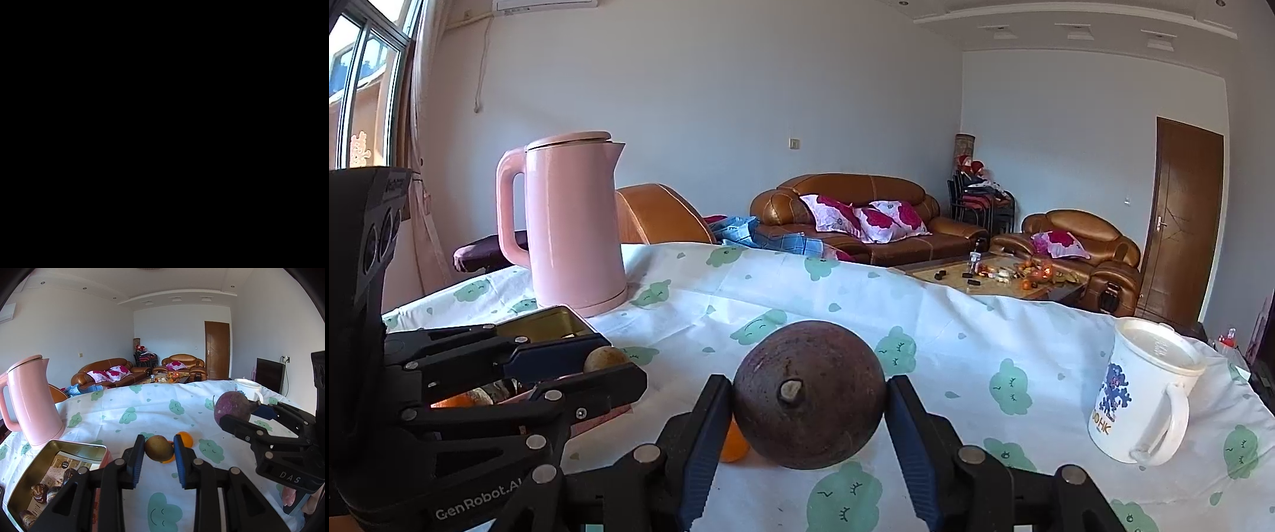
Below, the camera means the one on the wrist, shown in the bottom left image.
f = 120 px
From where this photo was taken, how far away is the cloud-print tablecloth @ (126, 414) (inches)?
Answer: 13.7 in.
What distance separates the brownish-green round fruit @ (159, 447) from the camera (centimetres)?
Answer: 10.7 cm.
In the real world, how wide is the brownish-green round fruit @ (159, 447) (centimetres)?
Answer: 2.8 cm.
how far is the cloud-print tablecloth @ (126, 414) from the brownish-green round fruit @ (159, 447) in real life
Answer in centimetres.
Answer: 25.8 cm.
